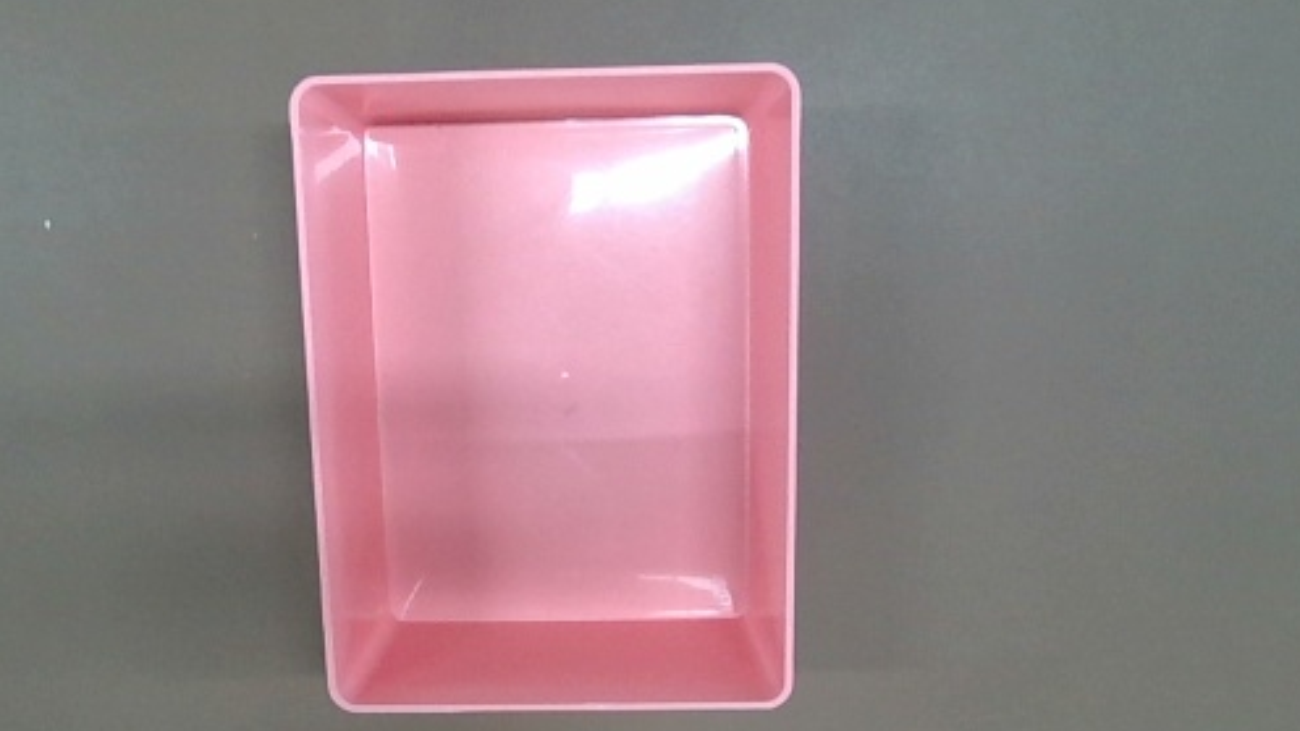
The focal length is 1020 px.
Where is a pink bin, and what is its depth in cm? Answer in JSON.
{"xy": [549, 255], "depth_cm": 58.5}
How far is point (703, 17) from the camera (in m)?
0.561
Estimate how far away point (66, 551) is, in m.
0.626
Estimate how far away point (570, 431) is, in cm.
60.1
